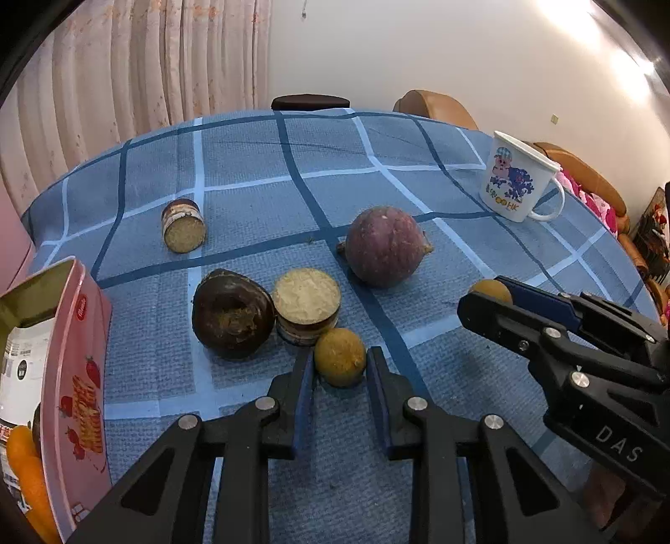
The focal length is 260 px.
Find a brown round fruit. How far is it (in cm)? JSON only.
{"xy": [340, 350], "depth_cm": 11.0}
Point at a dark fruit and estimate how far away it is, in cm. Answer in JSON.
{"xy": [233, 310], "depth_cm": 11.3}
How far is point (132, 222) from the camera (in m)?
0.192
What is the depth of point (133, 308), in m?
0.134
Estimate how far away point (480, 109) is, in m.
1.768
